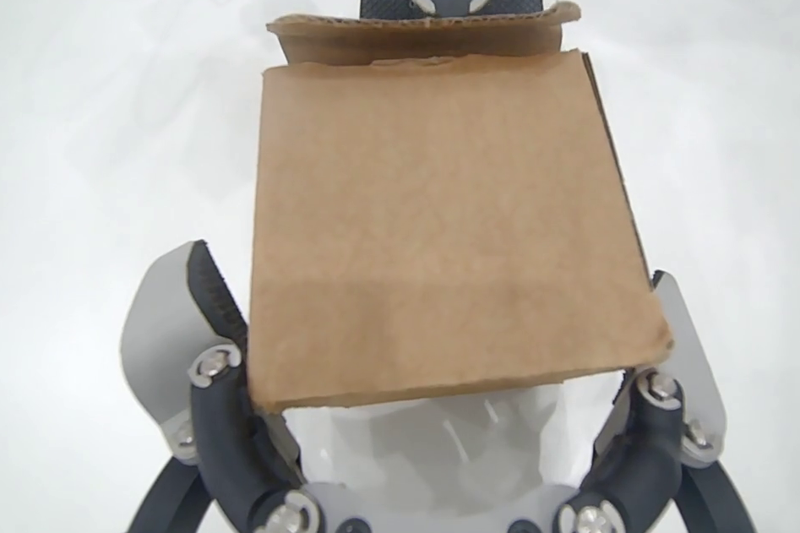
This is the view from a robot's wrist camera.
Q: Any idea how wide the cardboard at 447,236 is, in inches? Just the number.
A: 3.2
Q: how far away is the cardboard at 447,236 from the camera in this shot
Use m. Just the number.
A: 0.084
